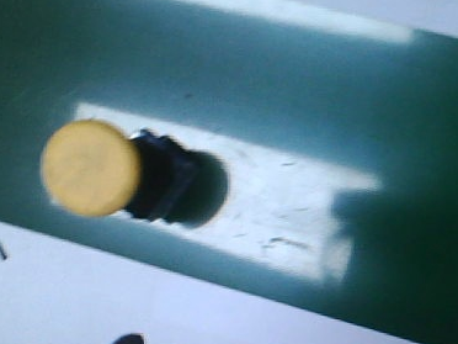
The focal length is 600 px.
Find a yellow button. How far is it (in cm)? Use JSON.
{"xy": [90, 165], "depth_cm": 22.9}
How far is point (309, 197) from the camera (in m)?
0.294
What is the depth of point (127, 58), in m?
0.304
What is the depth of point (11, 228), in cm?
39.3
